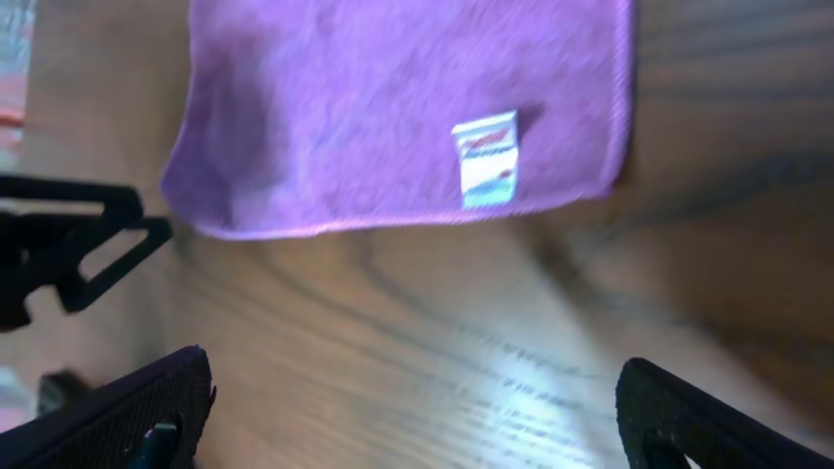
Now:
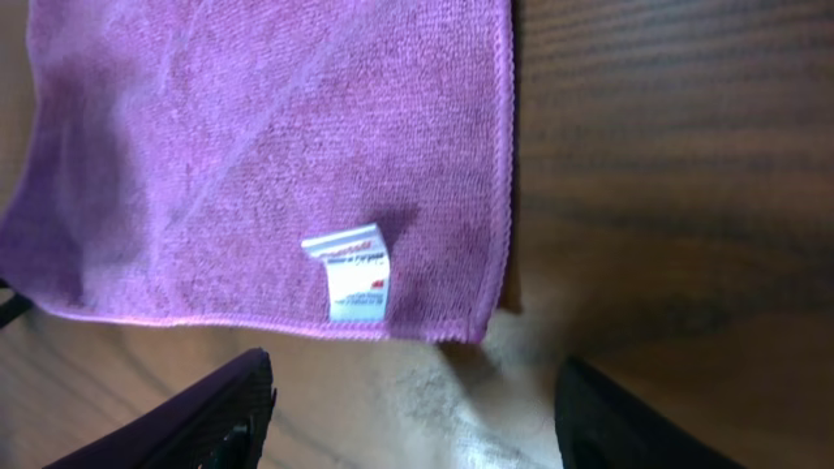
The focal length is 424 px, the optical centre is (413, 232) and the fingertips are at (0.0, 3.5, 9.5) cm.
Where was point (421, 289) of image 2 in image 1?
[546, 172]
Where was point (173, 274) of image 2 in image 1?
[320, 186]
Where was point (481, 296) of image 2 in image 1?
[606, 164]
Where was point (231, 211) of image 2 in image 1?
[375, 127]
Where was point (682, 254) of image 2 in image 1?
[789, 114]
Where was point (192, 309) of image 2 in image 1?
[334, 216]
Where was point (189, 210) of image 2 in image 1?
[332, 135]
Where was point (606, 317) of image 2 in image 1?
[716, 175]
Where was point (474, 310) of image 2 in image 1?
[600, 175]
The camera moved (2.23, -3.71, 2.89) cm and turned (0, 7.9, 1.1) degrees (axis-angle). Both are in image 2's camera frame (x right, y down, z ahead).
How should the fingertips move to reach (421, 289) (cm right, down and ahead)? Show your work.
Match in image 1: (546, 172)
Lens distortion: small
Corrected for the turn = (546, 172) rotated by (0, -7.9, -1.1) degrees = (483, 172)
Disparity in y = 172 - 289 = -117 px
Pixels from centre = 172 - 232 = -60 px
Depth = (focal length * move down - pixels from centre * move ahead) / disparity = (424 * (-3.71) - (-60) * 2.89) / (-117) = (-1573.04 - (-173.4)) / (-117) = -1399.64 / (-117) = 12.0 cm
Right of the camera = (x - centre x) * depth / focal length = (421 - 413) * 12.0 / 424 = 0.2 cm
Down from the camera = (y - centre y) * depth / focal length = (289 - 232) * 12.0 / 424 = 1.6 cm
From the fingertips = (right, down, depth) - fingertips = (0.2, 1.6, 12.0) - (0.0, 3.5, 9.5) = (0.2, -1.9, 2.5) cm
Between the fingers? no
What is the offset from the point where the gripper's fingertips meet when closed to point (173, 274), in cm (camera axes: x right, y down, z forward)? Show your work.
Match in image 1: (320, 186)
Lens distortion: small
Corrected for the turn = (320, 186) rotated by (0, -7.9, -1.1) degrees = (255, 187)
Disparity in y = 187 - 274 = -87 px
Pixels from centre = 187 - 232 = -45 px
Depth = (focal length * move down - pixels from centre * move ahead) / disparity = (424 * (-3.71) - (-45) * 2.89) / (-87) = (-1573.04 - (-130.05)) / (-87) = -1442.99 / (-87) = 16.6 cm
Right of the camera = (x - centre x) * depth / focal length = (173 - 413) * 16.6 / 424 = -9.4 cm
Down from the camera = (y - centre y) * depth / focal length = (274 - 232) * 16.6 / 424 = 1.6 cm
From the fingertips = (right, down, depth) - fingertips = (-9.4, 1.6, 16.6) - (0.0, 3.5, 9.5) = (-9.4, -1.9, 7.1) cm
Between the fingers? no
